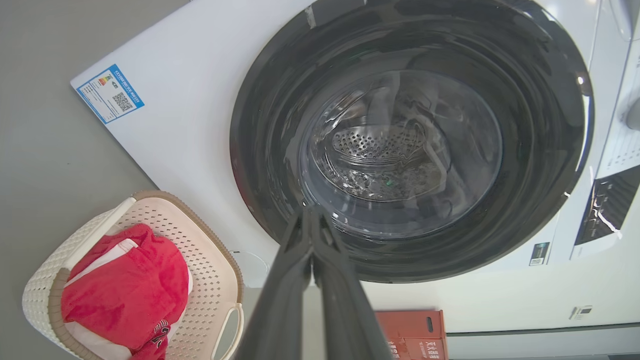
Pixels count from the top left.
measured distance point (587, 153) to the red crate at (412, 334) (centimeters): 120
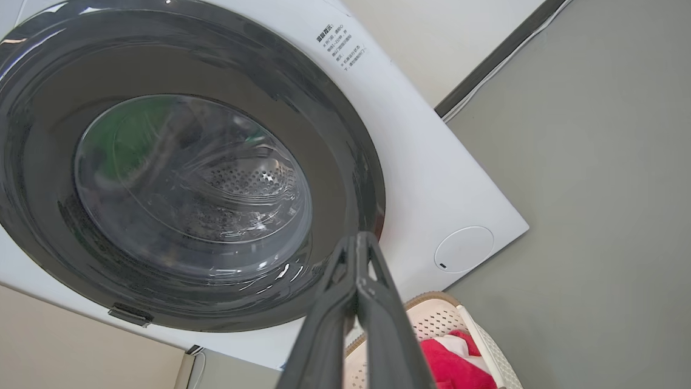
measured distance point (124, 43) to the basket at (435, 317) (centimeters): 50
